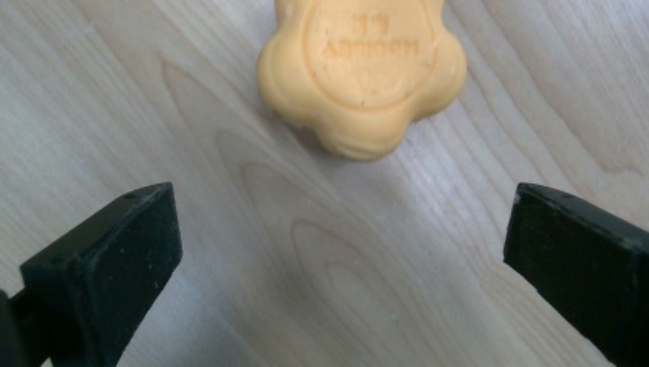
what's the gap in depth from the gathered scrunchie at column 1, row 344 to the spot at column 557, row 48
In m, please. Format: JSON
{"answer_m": null}
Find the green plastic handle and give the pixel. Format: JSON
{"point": null}
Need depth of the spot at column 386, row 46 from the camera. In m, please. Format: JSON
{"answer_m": 0.087}
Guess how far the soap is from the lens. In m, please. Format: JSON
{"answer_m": 0.088}
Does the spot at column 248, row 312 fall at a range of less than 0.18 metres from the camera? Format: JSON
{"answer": true}
